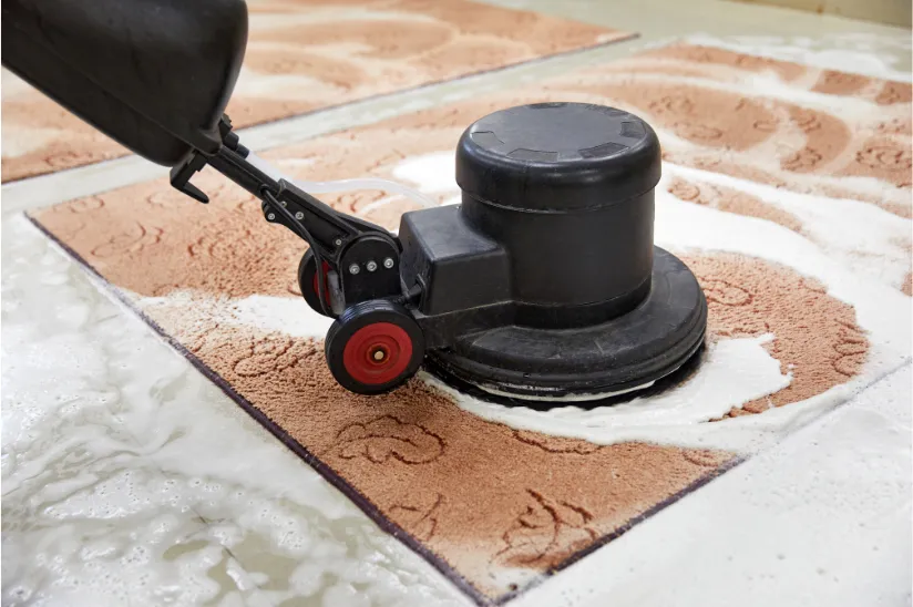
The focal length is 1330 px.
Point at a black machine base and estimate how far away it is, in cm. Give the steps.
Position in the image: (586, 347)
Opposite edges: (447, 382), (706, 316)
Span in pixels = √((706 − 447)² + (382 − 316)²) = 267 px
Actual span ≈ 40.9 cm
Depth = focal length × actual span / span in pixels = 1330 × 40.9 / 267 = 203.7 cm
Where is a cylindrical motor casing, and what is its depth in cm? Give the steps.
Position in the image: (565, 205)
Opposite edges: (525, 105), (607, 318)
Span in pixels = √((607 − 525)² + (318 − 105)²) = 228 px
Actual span ≈ 34.1 cm
Depth = focal length × actual span / span in pixels = 1330 × 34.1 / 228 = 198.9 cm
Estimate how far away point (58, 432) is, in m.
2.03
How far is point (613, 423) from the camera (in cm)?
199.0
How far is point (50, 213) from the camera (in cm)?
279.7
